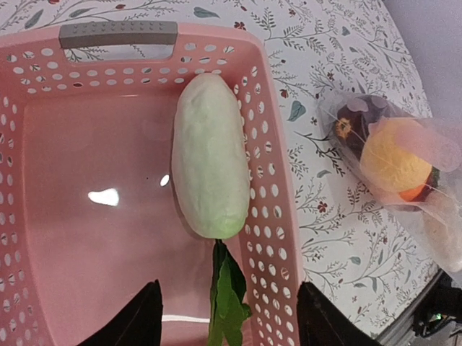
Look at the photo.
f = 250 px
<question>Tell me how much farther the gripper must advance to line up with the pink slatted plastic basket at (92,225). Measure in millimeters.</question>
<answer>about 78 mm</answer>
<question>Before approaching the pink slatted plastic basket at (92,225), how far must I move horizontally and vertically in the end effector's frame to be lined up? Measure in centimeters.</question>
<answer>left by 11.3 cm, down by 3.0 cm</answer>
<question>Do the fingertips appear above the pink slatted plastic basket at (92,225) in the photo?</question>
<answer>no</answer>
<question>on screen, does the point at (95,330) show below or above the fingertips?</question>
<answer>below</answer>
